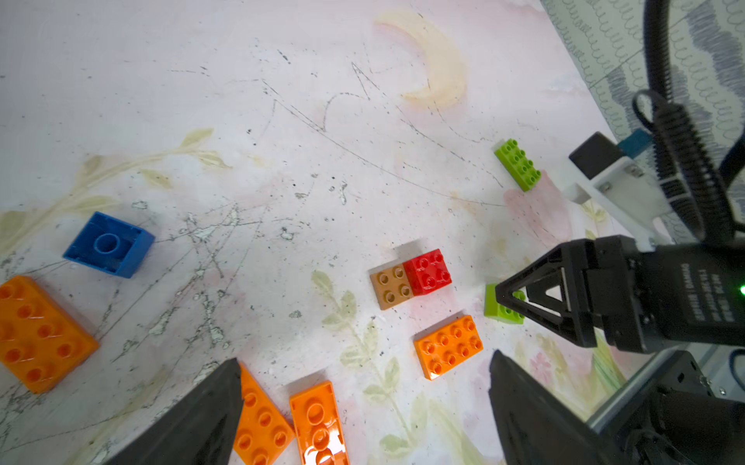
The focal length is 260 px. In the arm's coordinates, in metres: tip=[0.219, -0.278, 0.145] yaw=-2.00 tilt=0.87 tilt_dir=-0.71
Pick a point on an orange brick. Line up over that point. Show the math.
Orange brick: pixel (454, 343)
Where the gripper would land: (316, 350)
Gap right in the image ≈ 0.126 m
Gap up in the image ≈ 0.004 m
Image right, in the arm's axes = (cos(yaw), sin(yaw)) = (cos(-2.00), sin(-2.00)) = (-0.416, -0.909)
Image up, in the arm's axes = (-sin(yaw), cos(yaw)) = (0.909, -0.416)
Move = gap right × image right + gap up × image up = 0.126 × (-0.416, -0.909) + 0.004 × (0.909, -0.416) = (-0.049, -0.116) m
Goal = tip + move = (0.219, -0.278) + (-0.049, -0.116) = (0.170, -0.394) m
Length of the move = √((-0.049)² + (-0.116)²) = 0.126 m
Lined up to begin with (within 0.02 m)? 0.126 ≥ 0.02, so no
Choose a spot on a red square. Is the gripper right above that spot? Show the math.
Red square: pixel (428, 275)
Where the gripper would land: (316, 350)
Gap right in the image ≈ 0.089 m
Gap up in the image ≈ 0.057 m
Image right, in the arm's axes = (cos(yaw), sin(yaw)) = (cos(-2.00), sin(-2.00)) = (-0.416, -0.909)
Image up, in the arm's axes = (-sin(yaw), cos(yaw)) = (0.909, -0.416)
Move = gap right × image right + gap up × image up = 0.089 × (-0.416, -0.909) + 0.057 × (0.909, -0.416) = (0.015, -0.105) m
Goal = tip + move = (0.219, -0.278) + (0.015, -0.105) = (0.234, -0.383) m
Length of the move = √(0.015² + (-0.105)²) = 0.106 m
Lined up (within 0.02 m)? 0.106 ≥ 0.02, so no
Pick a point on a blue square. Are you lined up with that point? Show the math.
Blue square: pixel (110, 246)
Where the gripper would land: (316, 350)
Gap right in the image ≈ -0.147 m
Gap up in the image ≈ 0.065 m
Image right, in the arm's axes = (cos(yaw), sin(yaw)) = (cos(-2.00), sin(-2.00)) = (-0.416, -0.909)
Image up, in the arm's axes = (-sin(yaw), cos(yaw)) = (0.909, -0.416)
Move = gap right × image right + gap up × image up = -0.147 × (-0.416, -0.909) + 0.065 × (0.909, -0.416) = (0.120, 0.107) m
Goal = tip + move = (0.219, -0.278) + (0.120, 0.107) = (0.339, -0.171) m
Length of the move = √(0.120² + 0.107²) = 0.161 m
Lined up (within 0.02 m)? 0.161 ≥ 0.02, so no
